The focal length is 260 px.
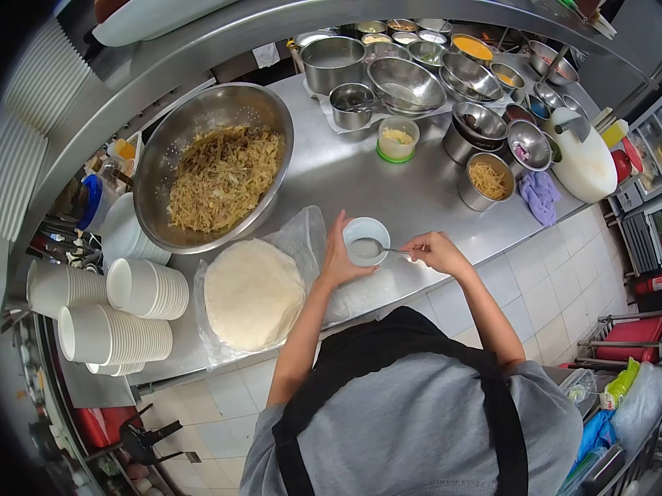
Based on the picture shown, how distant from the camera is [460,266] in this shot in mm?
370

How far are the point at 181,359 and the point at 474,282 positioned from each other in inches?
29.26

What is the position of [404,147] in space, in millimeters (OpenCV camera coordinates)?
(186, -264, 607)

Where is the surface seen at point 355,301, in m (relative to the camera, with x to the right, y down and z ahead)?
(0.053, 0.118, 0.551)

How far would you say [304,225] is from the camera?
554 millimetres

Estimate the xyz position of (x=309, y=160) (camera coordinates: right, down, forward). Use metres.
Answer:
(-0.062, -0.235, 0.661)

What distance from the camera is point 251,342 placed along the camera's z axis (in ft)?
1.785

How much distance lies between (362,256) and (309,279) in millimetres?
130

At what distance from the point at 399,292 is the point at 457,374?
35.0 centimetres

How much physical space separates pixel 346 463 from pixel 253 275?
474 millimetres

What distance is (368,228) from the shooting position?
53.3 cm

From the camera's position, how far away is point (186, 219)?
48.4 cm

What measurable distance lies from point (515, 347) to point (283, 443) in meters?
0.382

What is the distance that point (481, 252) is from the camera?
54.1 cm

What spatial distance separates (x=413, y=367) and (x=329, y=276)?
297 mm

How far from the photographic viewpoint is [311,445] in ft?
0.622

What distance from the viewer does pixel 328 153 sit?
0.659m

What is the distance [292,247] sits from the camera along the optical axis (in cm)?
58.4
